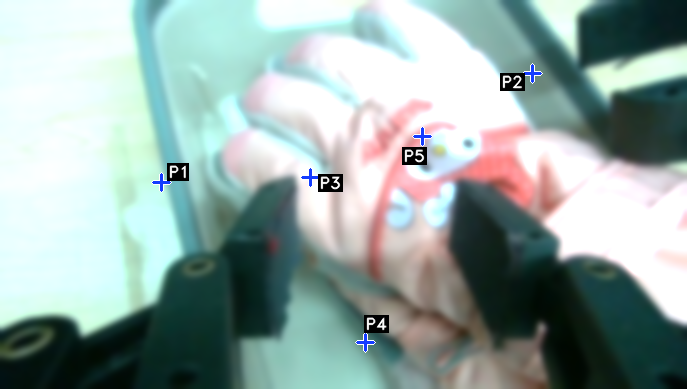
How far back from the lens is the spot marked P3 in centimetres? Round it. 10
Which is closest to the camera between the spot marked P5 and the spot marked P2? spot marked P5
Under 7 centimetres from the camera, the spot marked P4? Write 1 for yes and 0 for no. 0
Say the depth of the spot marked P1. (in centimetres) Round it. 20
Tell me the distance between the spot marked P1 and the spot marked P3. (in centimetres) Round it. 14
